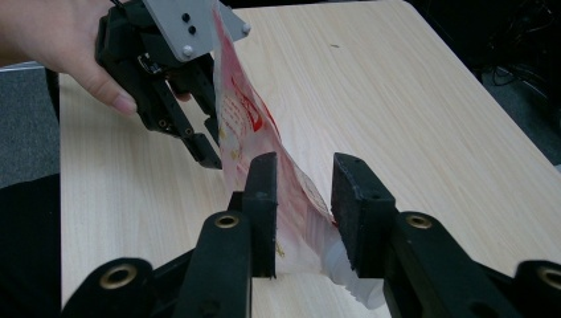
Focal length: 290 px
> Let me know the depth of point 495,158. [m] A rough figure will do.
0.39 m.
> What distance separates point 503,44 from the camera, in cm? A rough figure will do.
142 cm.
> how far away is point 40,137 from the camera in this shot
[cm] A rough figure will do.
93 cm.
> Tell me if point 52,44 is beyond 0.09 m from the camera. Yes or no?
Yes.
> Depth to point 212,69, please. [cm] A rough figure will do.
24 cm.
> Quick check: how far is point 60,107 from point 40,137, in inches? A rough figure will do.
32 in.
